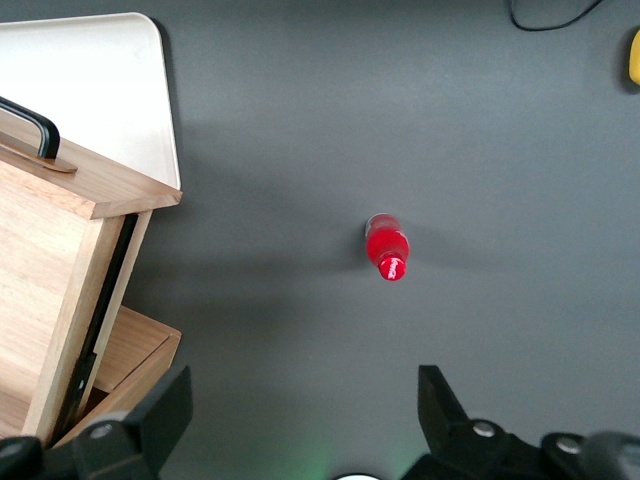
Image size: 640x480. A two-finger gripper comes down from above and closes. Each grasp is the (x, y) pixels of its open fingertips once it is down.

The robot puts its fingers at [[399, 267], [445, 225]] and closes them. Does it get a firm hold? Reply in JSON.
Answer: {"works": false, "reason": "finger_hits_object"}

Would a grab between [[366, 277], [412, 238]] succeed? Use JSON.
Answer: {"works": true}

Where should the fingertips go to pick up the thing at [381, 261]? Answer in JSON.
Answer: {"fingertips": [[367, 261], [413, 248]]}

